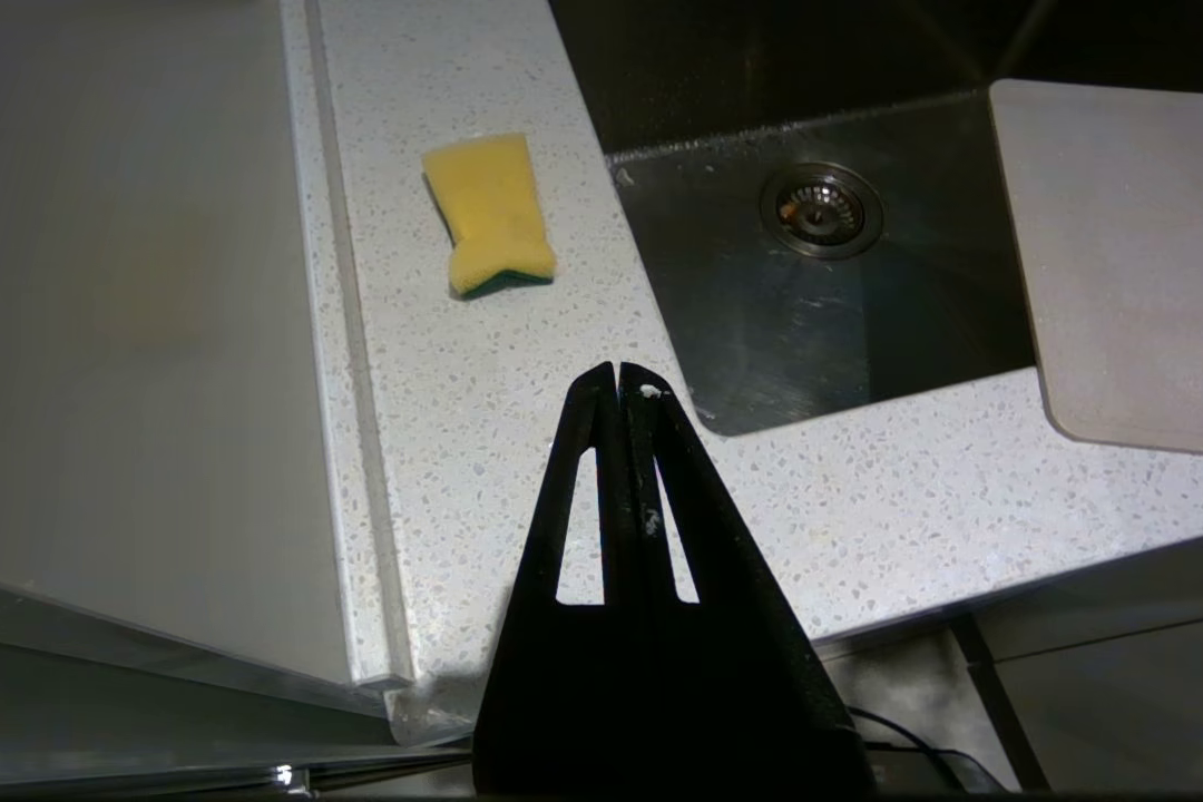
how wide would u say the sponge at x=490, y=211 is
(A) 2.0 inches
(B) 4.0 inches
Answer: A
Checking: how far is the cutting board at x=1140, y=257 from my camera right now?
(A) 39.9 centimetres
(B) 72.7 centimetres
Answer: A
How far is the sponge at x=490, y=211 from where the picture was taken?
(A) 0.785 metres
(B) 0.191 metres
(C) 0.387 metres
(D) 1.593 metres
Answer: C
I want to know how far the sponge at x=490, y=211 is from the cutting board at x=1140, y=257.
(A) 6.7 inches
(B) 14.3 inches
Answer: B
